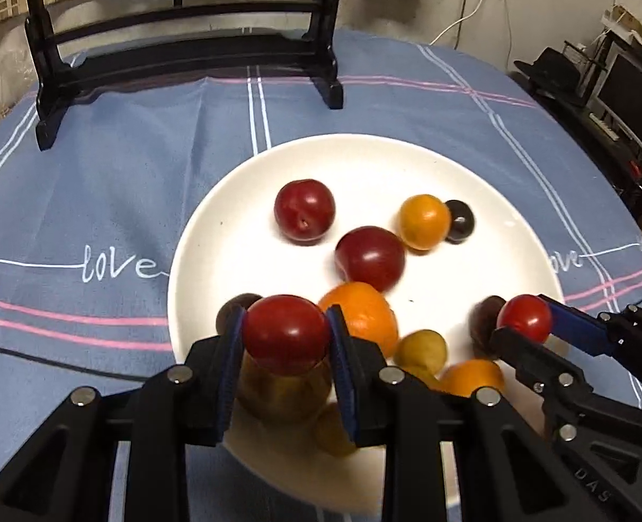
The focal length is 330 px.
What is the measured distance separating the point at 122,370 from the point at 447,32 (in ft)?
4.040

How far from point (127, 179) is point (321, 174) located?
155 millimetres

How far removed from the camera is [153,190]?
0.218 meters

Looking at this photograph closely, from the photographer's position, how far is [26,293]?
0.504ft

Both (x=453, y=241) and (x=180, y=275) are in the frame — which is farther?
(x=453, y=241)

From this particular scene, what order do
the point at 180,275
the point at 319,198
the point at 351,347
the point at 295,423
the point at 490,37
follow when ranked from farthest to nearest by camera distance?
the point at 490,37 > the point at 319,198 > the point at 180,275 > the point at 295,423 > the point at 351,347

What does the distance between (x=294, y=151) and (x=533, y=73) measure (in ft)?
3.960

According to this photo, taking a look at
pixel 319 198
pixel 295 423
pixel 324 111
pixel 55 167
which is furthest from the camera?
pixel 324 111

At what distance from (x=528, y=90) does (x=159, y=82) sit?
1290mm

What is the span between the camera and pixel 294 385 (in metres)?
0.132

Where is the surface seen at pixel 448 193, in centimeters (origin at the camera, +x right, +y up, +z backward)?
(10.5, 5.2, -24.6)

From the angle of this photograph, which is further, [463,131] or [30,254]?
[463,131]

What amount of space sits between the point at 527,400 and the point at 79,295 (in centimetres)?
28.7

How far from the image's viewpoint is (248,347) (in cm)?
10.8

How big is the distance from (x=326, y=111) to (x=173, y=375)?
324 mm

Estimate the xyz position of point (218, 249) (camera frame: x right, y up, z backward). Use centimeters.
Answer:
(-6.1, 0.6, -18.7)

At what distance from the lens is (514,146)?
33.4cm

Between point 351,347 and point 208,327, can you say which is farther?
point 208,327

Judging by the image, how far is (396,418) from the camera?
2.69 inches

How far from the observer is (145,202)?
0.210 m

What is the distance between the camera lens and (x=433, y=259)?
0.223m

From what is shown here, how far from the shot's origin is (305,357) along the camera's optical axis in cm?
10.6

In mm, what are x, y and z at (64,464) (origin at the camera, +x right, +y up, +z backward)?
(-50, -45, -41)
